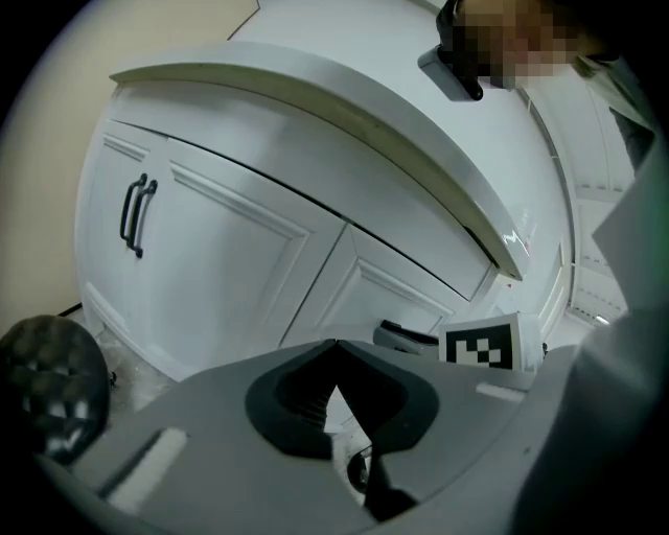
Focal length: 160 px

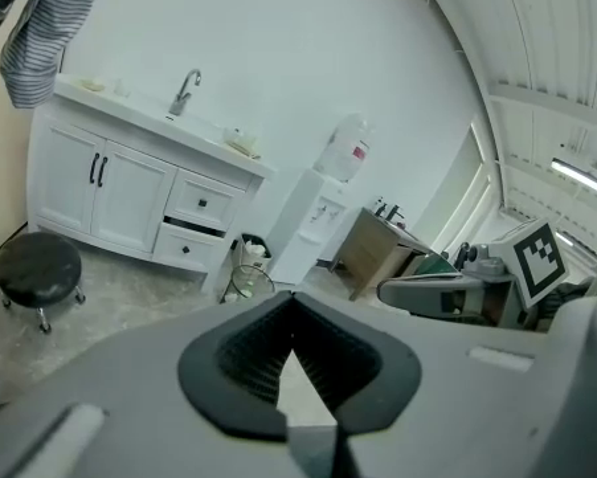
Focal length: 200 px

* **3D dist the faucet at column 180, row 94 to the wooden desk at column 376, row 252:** 1777 mm
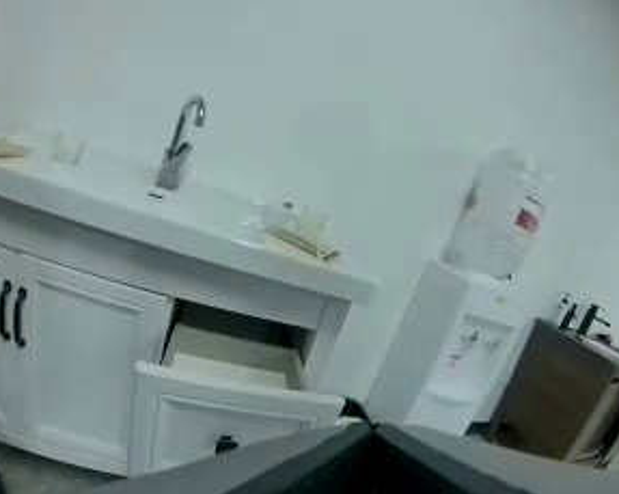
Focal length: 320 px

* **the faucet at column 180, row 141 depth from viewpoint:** 871 mm
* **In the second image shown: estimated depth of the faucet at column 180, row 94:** 732 mm
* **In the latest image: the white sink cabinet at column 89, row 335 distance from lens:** 558 mm
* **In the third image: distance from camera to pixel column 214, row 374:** 619 mm
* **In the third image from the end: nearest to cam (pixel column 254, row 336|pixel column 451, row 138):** pixel column 451, row 138
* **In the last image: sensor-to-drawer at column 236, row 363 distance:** 623 mm
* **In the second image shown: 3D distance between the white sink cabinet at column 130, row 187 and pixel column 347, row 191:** 1172 mm
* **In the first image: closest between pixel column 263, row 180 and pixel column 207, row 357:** pixel column 263, row 180
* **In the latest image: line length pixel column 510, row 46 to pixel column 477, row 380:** 1295 mm
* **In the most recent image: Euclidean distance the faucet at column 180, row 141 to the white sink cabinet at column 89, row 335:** 547 mm
